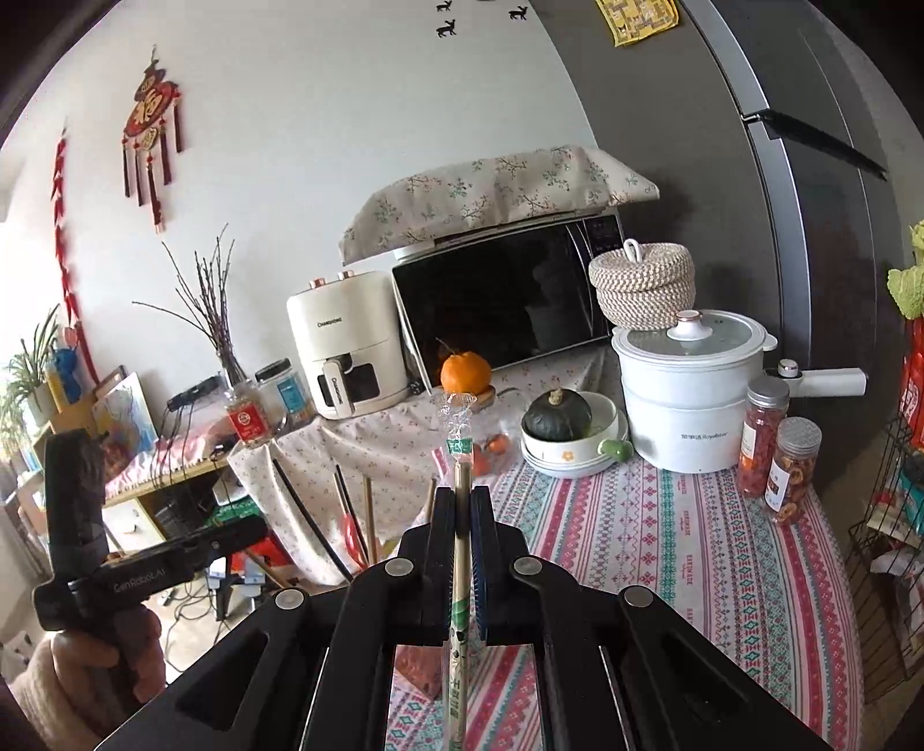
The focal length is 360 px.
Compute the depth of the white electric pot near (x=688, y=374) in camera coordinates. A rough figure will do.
352mm
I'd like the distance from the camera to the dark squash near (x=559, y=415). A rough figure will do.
498mm
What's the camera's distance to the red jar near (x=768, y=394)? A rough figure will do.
288mm
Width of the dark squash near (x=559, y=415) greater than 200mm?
no
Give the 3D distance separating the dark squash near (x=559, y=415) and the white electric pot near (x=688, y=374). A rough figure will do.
197mm
